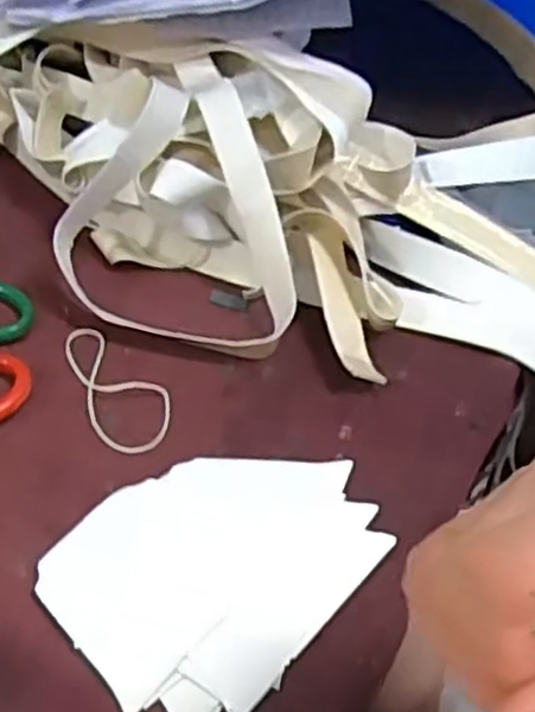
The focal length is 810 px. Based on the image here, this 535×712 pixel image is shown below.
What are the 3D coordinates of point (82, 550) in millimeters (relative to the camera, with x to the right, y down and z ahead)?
(-90, 95, 379)

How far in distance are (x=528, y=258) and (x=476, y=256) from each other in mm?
36

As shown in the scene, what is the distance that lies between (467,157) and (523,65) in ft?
0.459

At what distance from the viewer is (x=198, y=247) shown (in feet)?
1.742

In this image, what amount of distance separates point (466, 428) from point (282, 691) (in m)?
0.194

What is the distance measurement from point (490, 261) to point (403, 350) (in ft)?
0.265

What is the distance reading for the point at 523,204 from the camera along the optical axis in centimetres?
57.9

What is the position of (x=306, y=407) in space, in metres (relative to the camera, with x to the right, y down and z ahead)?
(0.021, 0.031, 0.470)

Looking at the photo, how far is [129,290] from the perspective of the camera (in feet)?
1.691

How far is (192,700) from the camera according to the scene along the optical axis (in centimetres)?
33.7

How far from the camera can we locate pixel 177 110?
0.505 meters

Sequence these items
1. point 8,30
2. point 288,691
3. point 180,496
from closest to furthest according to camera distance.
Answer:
1. point 288,691
2. point 180,496
3. point 8,30

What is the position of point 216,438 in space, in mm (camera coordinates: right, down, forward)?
(-28, 46, 445)

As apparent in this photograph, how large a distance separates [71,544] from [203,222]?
0.729ft

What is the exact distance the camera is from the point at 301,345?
497 millimetres

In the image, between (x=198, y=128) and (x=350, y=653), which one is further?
(x=198, y=128)

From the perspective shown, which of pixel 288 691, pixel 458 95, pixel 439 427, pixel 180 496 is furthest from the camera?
pixel 458 95

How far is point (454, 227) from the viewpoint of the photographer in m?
0.541

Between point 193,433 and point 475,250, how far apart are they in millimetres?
217

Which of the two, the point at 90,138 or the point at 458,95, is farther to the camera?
the point at 458,95

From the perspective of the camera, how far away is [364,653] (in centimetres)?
37.7

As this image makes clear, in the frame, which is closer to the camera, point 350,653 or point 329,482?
point 350,653

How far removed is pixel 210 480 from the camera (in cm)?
42.1
